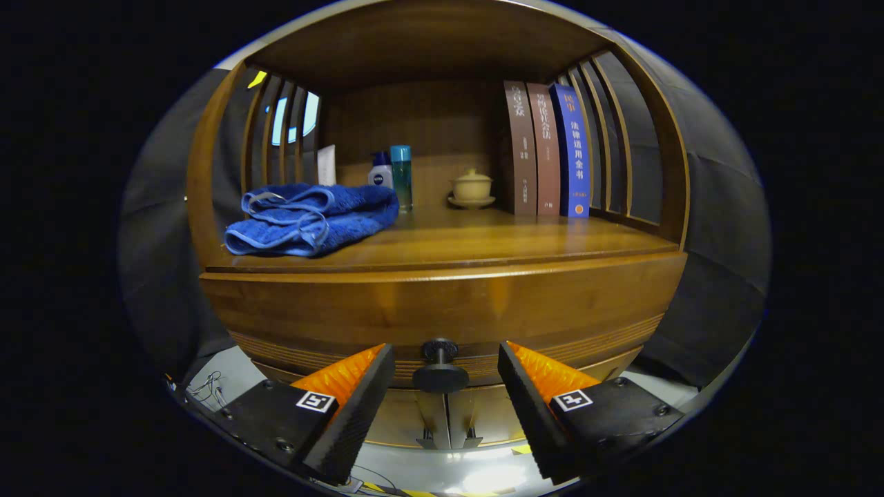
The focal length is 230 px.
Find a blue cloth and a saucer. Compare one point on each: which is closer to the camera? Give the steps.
Blue cloth: pixel (311, 218), depth ≈ 17.8 cm
Saucer: pixel (471, 204), depth ≈ 37.6 cm
Depths: 17.8 < 37.6
Closer: blue cloth
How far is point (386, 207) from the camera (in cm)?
28.0
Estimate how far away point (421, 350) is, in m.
0.138
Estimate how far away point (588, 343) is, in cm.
14.5
